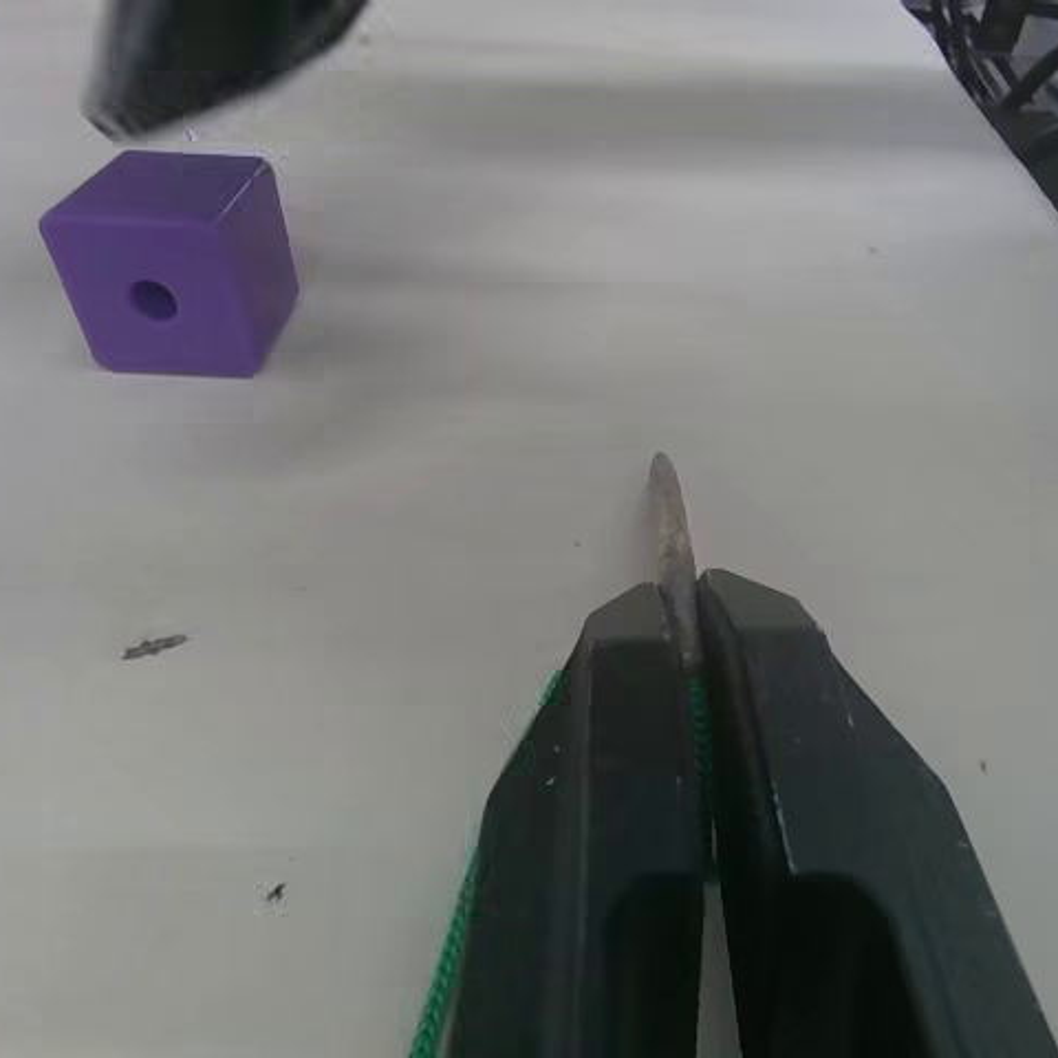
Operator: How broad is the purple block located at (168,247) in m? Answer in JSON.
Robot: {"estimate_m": 0.039}
